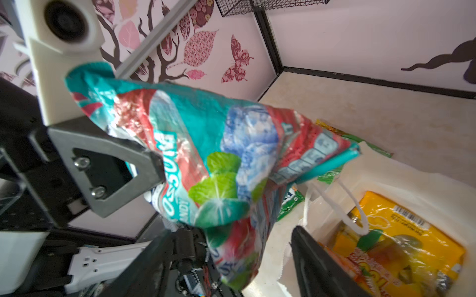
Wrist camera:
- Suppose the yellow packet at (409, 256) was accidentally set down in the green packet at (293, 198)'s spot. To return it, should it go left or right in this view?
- right
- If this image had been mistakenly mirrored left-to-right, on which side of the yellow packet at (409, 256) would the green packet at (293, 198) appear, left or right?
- right
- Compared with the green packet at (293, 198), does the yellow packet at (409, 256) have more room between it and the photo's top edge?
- yes
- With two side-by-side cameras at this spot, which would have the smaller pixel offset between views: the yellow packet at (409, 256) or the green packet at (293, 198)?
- the green packet
